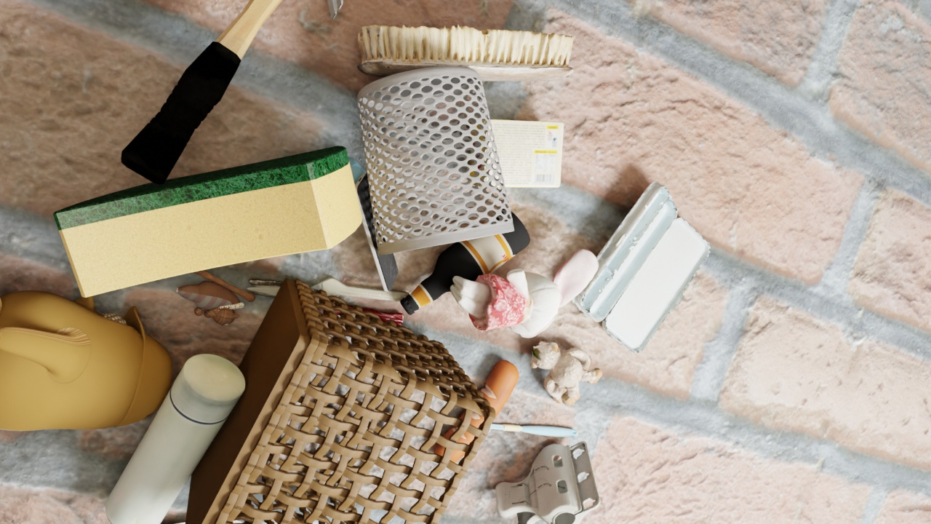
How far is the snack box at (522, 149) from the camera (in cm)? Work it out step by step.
Opposite edges: (492, 130), (564, 130)
Physical size across the line of sight ≈ 9.1 cm
Apparent size = 564 − 492 = 72 px
Focal length ≈ 670 px
Distance = focal length × physical size ÷ apparent size = 670 × 9.1 ÷ 72 = 84.7 cm
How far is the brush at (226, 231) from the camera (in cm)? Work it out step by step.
Opposite edges: (65, 250), (357, 192)
Physical size across the line of sight ≈ 29.1 cm
Apparent size = √((357 − 65)² + (250 − 192)²) = 298 px
Distance = focal length × physical size ÷ apparent size = 670 × 29.1 ÷ 298 = 65.4 cm
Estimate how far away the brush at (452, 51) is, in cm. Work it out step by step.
Opposite edges: (358, 48), (570, 56)
Physical size across the line of sight ≈ 25.2 cm
Apparent size = √((570 − 358)² + (56 − 48)²) = 212 px
Distance = focal length × physical size ÷ apparent size = 670 × 25.2 ÷ 212 = 79.6 cm
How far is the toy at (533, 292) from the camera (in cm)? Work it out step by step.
Opposite edges: (452, 294), (598, 263)
Physical size across the line of sight ≈ 18.8 cm
Apparent size = √((598 − 452)² + (294 − 263)²) = 149 px
Distance = focal length × physical size ÷ apparent size = 670 × 18.8 ÷ 149 = 84.5 cm
